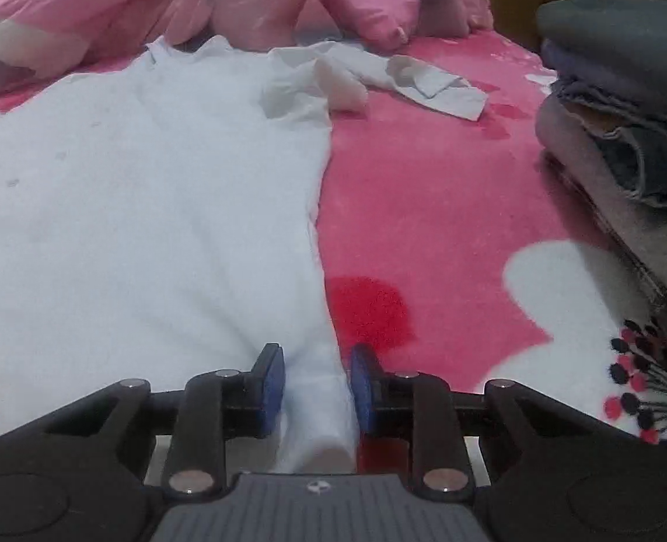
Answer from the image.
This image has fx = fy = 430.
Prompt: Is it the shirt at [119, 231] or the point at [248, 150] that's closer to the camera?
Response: The shirt at [119, 231], I think.

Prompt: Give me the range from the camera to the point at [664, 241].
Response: It's about 15.0 centimetres away.

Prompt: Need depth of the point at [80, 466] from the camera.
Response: Close to 5.3 centimetres.

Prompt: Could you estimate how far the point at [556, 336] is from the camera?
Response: It's 16.7 centimetres away.

